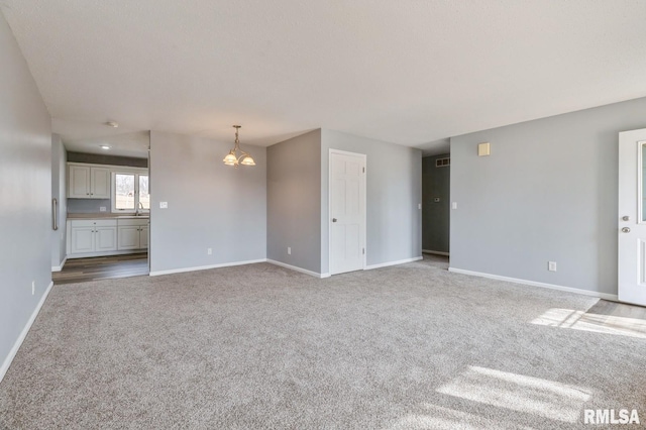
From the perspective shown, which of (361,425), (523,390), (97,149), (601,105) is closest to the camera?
(361,425)

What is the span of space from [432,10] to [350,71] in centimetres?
101

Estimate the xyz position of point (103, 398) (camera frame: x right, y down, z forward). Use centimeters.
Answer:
(-129, 108, 177)

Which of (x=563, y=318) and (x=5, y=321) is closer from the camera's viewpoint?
(x=5, y=321)

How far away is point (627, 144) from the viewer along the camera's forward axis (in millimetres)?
3648

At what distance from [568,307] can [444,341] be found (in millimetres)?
2041

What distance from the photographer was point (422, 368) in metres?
2.12

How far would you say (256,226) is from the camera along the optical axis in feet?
20.9

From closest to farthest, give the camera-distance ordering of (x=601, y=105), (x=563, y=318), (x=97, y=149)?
1. (x=563, y=318)
2. (x=601, y=105)
3. (x=97, y=149)

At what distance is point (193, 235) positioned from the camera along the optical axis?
5.57m

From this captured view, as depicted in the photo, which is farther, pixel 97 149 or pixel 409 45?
pixel 97 149

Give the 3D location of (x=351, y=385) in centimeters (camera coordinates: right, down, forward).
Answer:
(18, 108, 192)

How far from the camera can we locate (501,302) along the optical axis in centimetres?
370

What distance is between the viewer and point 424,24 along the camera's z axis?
221 cm

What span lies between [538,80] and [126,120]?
5.44 meters

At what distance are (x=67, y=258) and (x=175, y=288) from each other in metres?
4.20

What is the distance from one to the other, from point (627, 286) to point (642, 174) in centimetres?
135

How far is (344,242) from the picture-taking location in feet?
17.6

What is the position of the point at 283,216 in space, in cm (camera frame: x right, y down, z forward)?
(-79, 3, 599)

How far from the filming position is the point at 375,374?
80.4 inches

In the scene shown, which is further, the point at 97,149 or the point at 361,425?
the point at 97,149

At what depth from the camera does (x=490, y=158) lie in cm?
500

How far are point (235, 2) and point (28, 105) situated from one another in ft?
8.27
